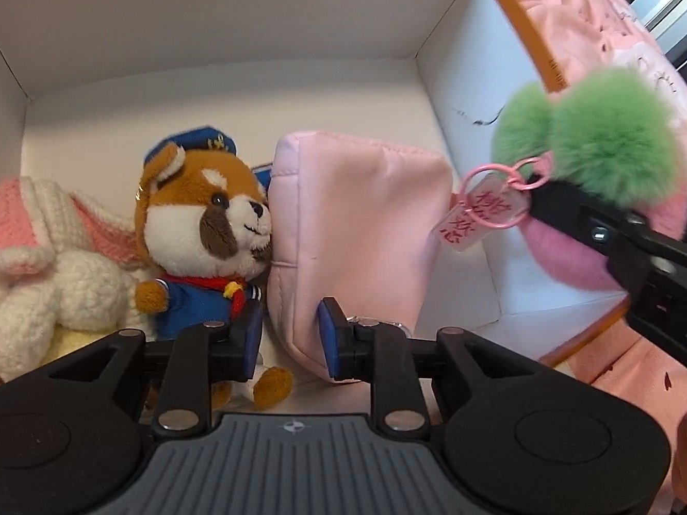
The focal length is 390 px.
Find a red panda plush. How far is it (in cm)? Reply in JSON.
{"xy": [203, 243], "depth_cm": 15.2}
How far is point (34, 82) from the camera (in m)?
0.197
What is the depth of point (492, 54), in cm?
20.4
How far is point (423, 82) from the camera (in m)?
0.279
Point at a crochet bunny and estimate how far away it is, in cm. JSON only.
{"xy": [48, 269], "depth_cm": 11.8}
